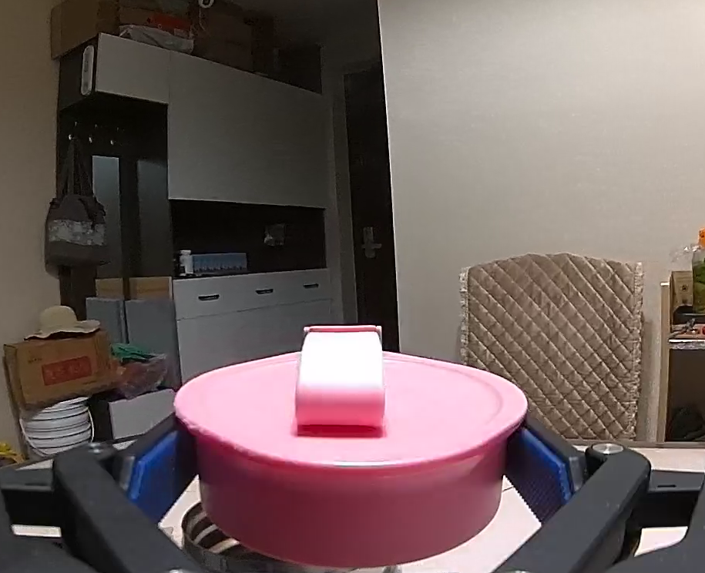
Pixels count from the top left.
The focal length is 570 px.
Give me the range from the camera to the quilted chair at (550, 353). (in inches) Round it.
Approx. 46 in.
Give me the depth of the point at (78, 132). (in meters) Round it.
Approx. 2.25 m.
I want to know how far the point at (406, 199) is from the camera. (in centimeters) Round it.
Approx. 153 cm.
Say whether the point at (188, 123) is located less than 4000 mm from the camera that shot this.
Yep.
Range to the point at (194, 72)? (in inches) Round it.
Approx. 95 in.
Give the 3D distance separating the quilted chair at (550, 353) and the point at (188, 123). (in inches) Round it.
Approx. 75 in.
